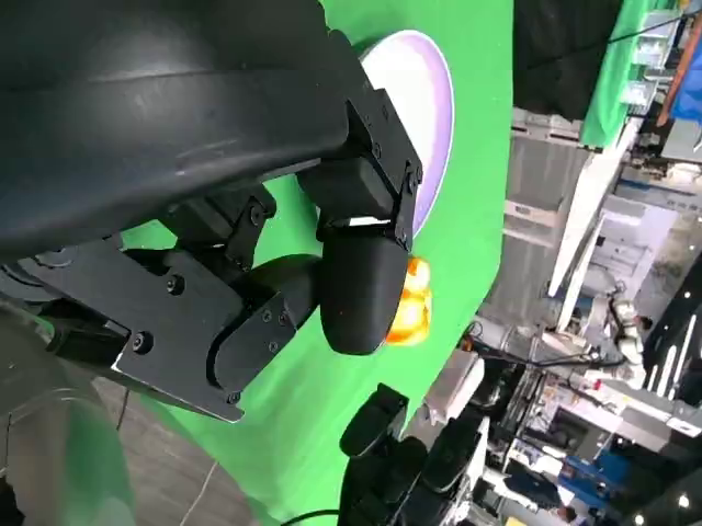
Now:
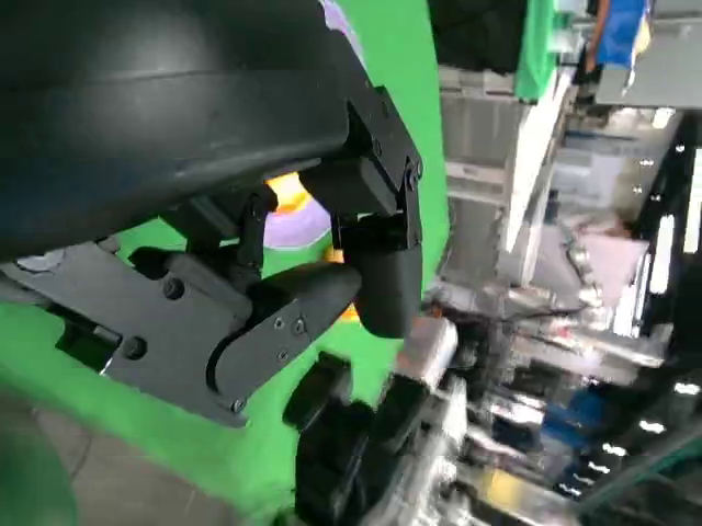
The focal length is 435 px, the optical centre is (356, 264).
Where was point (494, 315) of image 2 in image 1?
[524, 356]
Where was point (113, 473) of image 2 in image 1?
[134, 459]
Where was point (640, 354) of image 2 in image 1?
[675, 420]
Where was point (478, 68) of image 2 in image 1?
[546, 111]
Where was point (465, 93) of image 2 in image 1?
[529, 134]
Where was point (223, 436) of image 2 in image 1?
[274, 445]
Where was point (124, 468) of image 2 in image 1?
[145, 456]
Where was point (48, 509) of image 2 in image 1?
[106, 488]
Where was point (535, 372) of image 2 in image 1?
[561, 421]
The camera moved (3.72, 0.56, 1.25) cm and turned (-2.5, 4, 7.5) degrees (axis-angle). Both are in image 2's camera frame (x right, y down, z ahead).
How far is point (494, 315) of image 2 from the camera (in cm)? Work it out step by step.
In image 1: (524, 356)
Lens distortion: small
Corrected for the turn = (524, 356) rotated by (2.5, -4, -7.5) degrees = (498, 314)
Shift in x = 498 - 494 = 4 px, too small to triangulate
Depth ≈ 301.2 cm
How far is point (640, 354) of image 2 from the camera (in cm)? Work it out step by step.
In image 1: (675, 420)
Lens distortion: small
Corrected for the turn = (675, 420) rotated by (2.5, -4, -7.5) degrees = (642, 354)
Shift in x = 642 - 640 = 2 px, too small to triangulate
Depth ≈ 289.0 cm
